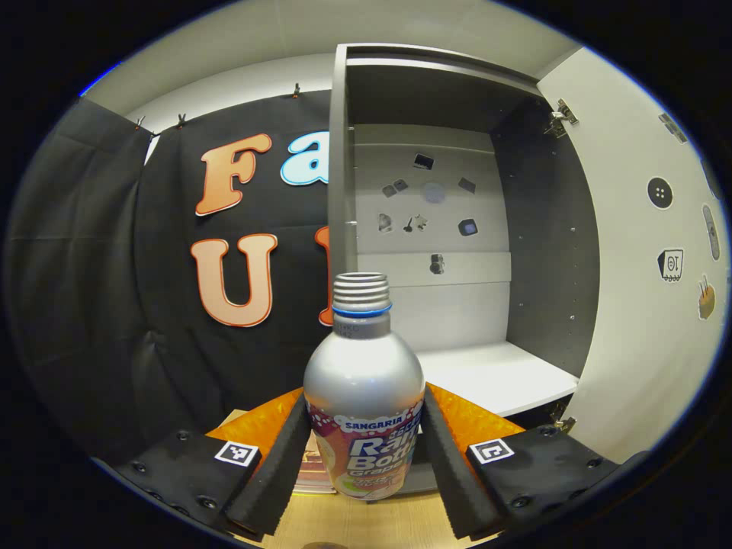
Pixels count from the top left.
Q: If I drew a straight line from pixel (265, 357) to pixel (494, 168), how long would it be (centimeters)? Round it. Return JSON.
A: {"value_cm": 92}
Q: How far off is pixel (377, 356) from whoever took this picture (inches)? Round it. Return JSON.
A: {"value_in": 4}
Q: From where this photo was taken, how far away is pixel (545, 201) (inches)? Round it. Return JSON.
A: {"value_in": 14}
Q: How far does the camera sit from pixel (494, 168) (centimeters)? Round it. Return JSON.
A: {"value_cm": 50}
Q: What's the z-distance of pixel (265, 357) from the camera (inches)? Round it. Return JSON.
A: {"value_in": 28}
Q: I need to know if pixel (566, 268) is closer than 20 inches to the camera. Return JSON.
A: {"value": true}
